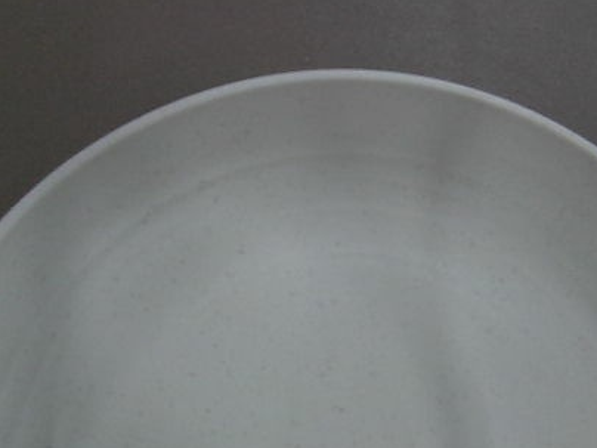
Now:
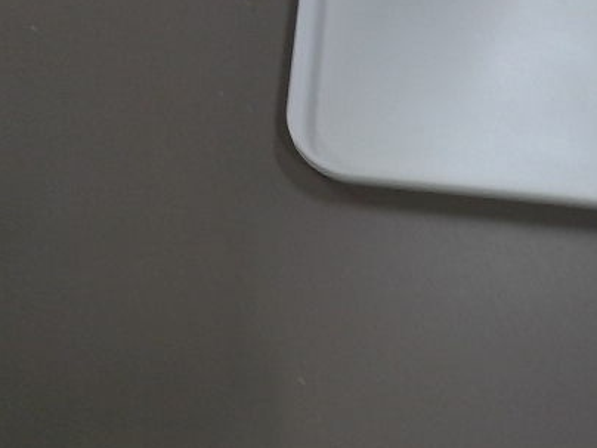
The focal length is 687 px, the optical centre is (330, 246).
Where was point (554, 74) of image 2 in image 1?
out of view
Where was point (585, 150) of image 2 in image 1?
out of view
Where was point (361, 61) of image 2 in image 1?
out of view
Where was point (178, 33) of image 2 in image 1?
out of view
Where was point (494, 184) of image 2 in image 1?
out of view
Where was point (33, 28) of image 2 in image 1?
out of view
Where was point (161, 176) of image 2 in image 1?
out of view
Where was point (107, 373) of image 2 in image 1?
out of view
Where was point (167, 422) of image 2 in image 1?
out of view
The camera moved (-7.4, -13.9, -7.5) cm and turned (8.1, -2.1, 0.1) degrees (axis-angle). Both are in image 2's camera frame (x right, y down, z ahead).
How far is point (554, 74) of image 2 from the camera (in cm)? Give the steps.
Match in image 1: out of view, so can't triangulate
Depth by eye ≈ 38.0 cm
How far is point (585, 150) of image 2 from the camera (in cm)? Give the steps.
Match in image 1: out of view, so can't triangulate
Depth by eye ≈ 35.8 cm
